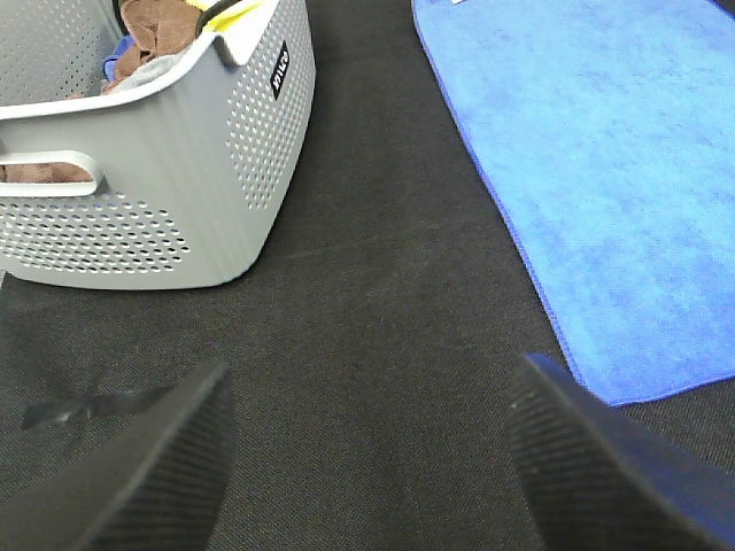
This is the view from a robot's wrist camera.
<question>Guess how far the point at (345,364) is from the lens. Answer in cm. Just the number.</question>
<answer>39.8</answer>
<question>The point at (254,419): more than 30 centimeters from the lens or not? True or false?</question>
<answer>true</answer>
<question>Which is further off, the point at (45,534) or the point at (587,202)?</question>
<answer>point at (587,202)</answer>
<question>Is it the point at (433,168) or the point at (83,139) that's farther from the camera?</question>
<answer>point at (433,168)</answer>
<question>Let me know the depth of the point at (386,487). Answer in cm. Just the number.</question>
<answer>34.3</answer>
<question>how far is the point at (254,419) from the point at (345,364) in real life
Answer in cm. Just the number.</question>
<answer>7.1</answer>
